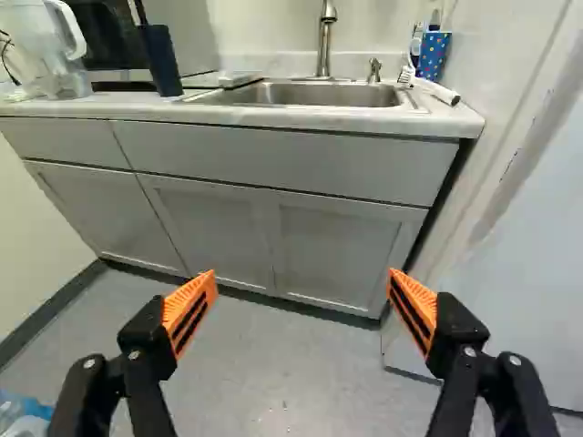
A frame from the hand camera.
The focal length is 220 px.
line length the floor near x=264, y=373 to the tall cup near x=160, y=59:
1.067m.
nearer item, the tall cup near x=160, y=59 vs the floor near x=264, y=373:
The tall cup.
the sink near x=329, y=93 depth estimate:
0.836m.
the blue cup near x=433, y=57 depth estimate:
0.686m.
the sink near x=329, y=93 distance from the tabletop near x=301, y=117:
0.466m.
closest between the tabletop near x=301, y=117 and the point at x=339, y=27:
The tabletop near x=301, y=117.
